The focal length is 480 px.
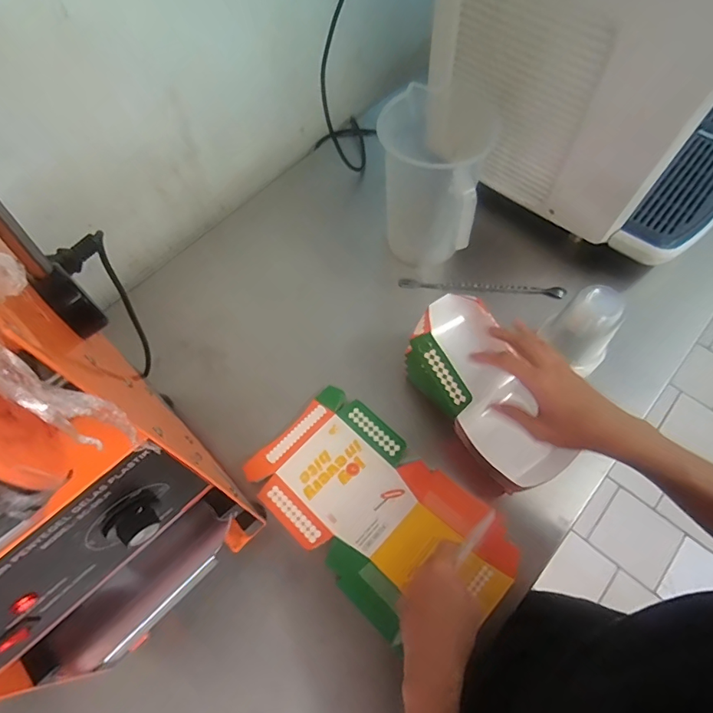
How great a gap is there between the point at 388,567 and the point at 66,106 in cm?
65.7

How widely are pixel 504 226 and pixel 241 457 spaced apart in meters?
0.582

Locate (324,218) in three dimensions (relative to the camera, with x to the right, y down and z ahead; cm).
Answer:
(-6.2, -26.6, 92.1)

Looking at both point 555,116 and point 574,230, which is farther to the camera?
point 574,230

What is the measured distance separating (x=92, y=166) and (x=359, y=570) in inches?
24.01

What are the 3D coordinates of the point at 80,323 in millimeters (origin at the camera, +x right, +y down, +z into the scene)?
(-192, -23, 333)

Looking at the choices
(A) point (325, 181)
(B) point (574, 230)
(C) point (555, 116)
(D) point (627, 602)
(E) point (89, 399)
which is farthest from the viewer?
(D) point (627, 602)

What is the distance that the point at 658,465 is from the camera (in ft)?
1.333

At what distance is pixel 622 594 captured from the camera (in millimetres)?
1322

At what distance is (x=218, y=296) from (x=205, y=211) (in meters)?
0.164

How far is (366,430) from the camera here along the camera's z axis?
62.4cm

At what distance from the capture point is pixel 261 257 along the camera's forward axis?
0.932 meters

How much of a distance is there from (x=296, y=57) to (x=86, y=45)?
1.257ft

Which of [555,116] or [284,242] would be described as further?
[284,242]

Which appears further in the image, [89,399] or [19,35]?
[19,35]

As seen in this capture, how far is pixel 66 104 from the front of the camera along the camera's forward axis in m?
0.561

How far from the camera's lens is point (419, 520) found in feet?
1.843

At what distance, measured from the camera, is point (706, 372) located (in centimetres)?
154.0

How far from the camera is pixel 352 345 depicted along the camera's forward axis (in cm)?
75.9

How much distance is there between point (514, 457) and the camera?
0.533m

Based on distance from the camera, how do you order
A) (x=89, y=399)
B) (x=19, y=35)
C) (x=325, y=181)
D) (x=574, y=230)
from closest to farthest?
(x=89, y=399)
(x=19, y=35)
(x=574, y=230)
(x=325, y=181)

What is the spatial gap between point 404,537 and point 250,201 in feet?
2.131

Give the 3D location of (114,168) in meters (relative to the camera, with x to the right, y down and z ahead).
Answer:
(-0.329, -0.256, 0.648)
